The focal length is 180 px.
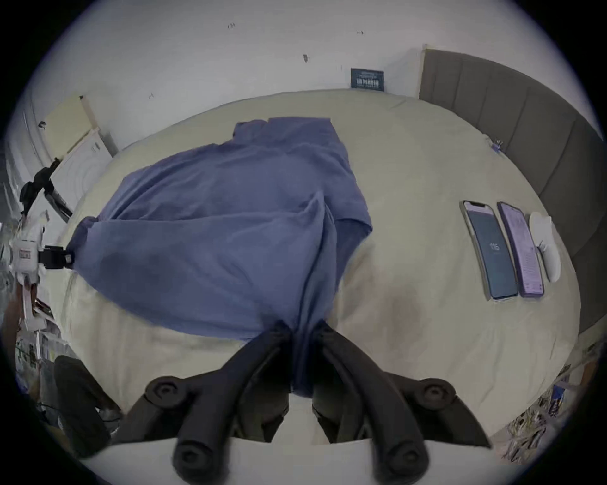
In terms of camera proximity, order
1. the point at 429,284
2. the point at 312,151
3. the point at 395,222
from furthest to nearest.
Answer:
the point at 312,151
the point at 395,222
the point at 429,284

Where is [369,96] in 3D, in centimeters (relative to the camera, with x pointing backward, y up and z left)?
(-51.6, 57.3, -25.5)

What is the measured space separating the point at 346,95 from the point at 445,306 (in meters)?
0.736

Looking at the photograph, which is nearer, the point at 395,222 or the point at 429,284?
the point at 429,284

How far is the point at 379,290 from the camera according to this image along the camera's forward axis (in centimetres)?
14.7

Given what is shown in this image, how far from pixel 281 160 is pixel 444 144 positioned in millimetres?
338

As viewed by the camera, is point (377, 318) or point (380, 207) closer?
point (377, 318)

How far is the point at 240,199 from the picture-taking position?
19.9 cm

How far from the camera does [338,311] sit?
14.2 cm

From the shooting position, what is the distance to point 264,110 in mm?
467

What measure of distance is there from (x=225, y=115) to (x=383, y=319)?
755 mm

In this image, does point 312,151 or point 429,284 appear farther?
point 312,151

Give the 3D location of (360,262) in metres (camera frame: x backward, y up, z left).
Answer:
(-0.162, -0.018, -0.053)

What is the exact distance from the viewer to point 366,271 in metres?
0.158

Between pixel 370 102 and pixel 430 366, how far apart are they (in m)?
0.675

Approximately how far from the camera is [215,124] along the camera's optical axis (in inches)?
18.17

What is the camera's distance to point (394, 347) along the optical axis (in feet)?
0.393

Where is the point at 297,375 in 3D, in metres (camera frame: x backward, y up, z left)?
(-0.083, -0.075, 0.004)

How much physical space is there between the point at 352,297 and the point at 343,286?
13 millimetres

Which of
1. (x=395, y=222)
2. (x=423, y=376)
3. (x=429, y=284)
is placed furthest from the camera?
(x=395, y=222)

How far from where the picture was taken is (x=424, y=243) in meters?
0.164

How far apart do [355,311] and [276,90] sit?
1021mm

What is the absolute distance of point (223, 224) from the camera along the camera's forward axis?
17.2 cm
